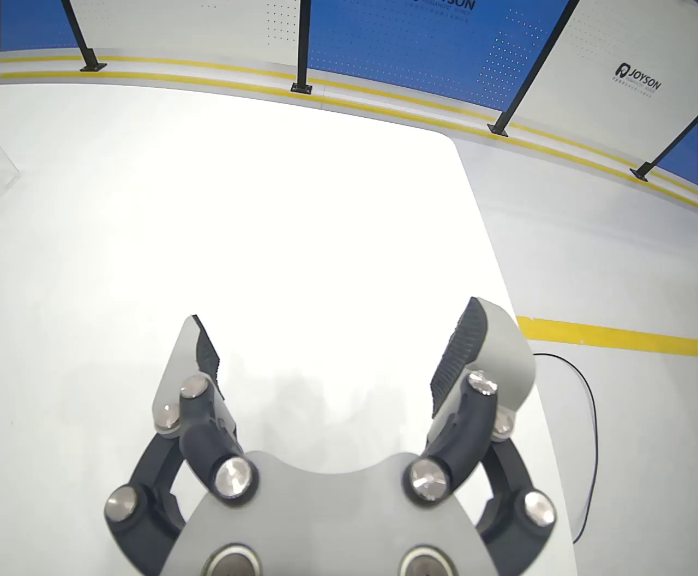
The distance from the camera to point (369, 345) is 22 cm.
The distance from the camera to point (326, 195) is 31 cm.
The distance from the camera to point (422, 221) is 31 cm.
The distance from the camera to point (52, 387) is 17 cm.
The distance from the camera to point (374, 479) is 6 cm.
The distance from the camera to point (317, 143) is 37 cm.
